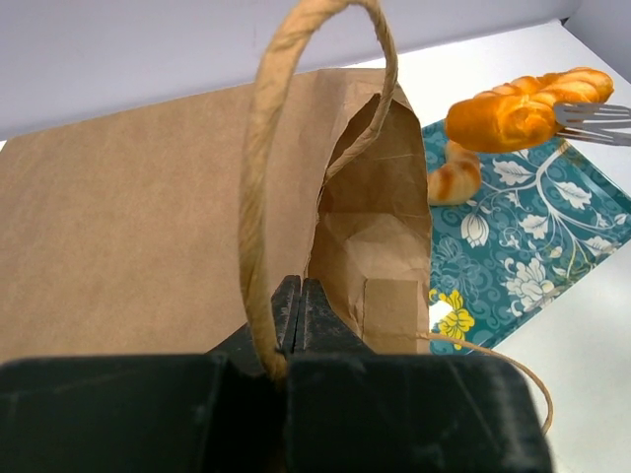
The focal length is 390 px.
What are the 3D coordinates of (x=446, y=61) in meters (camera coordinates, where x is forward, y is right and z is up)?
(0.628, 0.210, 0.296)

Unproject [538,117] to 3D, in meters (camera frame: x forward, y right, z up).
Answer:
(0.304, 0.176, 0.099)

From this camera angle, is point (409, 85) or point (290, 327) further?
point (409, 85)

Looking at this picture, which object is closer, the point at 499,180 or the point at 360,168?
the point at 360,168

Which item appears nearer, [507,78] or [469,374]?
[469,374]

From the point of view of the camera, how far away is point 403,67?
0.604m

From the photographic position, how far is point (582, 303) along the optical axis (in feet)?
1.425

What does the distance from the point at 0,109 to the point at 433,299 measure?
0.515 meters

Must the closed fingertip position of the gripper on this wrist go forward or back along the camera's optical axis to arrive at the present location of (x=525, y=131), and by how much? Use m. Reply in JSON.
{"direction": "forward", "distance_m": 0.156}

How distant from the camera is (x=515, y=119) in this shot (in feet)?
0.998

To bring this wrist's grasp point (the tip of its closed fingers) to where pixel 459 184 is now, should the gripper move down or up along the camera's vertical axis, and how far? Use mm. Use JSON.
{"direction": "up", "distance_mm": 83}

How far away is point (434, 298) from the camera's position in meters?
0.410

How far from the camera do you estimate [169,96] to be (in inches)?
19.84

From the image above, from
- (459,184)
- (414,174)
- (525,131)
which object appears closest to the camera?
(414,174)

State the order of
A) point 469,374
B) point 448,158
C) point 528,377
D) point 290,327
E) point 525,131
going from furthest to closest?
point 448,158, point 528,377, point 525,131, point 290,327, point 469,374

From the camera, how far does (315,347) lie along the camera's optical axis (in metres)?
0.081

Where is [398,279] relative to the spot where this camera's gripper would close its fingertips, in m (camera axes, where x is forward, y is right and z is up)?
(0.137, 0.066, -0.012)

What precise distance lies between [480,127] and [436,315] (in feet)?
0.625

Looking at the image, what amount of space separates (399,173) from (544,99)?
0.169m

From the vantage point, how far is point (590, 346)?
16.13 inches

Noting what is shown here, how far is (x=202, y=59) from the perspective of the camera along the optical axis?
18.93 inches

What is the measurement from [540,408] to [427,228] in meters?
0.239

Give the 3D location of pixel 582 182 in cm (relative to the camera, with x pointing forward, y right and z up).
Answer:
(52.6, 36.4, 8.2)

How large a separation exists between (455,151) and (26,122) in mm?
515

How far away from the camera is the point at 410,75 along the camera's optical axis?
1.961 ft

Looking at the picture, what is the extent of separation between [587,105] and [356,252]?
233 mm

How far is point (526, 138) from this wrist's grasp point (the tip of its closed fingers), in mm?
256
